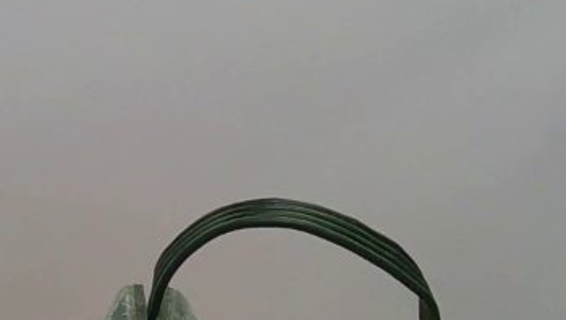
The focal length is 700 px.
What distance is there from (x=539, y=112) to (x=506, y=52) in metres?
0.074

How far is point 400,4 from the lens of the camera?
79.8cm

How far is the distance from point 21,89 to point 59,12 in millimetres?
114

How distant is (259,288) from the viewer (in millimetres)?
891

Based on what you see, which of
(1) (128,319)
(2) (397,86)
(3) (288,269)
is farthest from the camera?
(3) (288,269)

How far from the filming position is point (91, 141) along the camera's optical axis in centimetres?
87.8

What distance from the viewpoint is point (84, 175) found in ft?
2.925

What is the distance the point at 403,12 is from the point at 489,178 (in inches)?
8.26

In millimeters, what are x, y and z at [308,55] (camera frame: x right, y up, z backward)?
(24, 117, -822)

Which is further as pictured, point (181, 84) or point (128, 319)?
point (181, 84)

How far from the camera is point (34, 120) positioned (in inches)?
34.55

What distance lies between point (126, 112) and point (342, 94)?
26.1 centimetres

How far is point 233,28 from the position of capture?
0.822 meters

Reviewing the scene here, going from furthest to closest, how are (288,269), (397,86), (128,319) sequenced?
(288,269), (397,86), (128,319)

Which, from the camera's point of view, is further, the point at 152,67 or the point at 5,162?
the point at 5,162

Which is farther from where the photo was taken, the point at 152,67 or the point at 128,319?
the point at 152,67

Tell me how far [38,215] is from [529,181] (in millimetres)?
609

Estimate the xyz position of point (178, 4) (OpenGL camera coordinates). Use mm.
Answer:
(-123, 181, -819)

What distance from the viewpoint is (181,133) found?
86.1 centimetres

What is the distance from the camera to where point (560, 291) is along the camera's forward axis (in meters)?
0.858

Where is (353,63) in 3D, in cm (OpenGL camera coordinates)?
(7.4, 10.6, -81.9)

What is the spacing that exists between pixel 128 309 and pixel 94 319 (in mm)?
880

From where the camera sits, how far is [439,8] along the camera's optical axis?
2.615 feet
